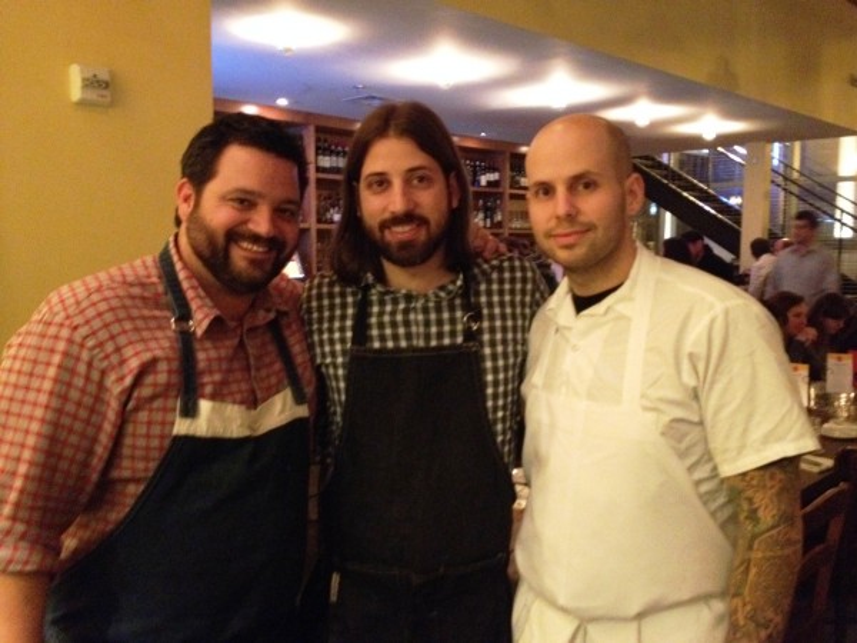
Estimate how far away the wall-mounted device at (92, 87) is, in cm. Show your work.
Edges: (68, 84), (112, 84)
True span: about 14.6 cm
Span in the image = 112 - 68 = 44 px
Focal length: about 780 px
Distance from the camera = focal length * true span / span in the image = 780 * 14.6 / 44 = 258.8 cm
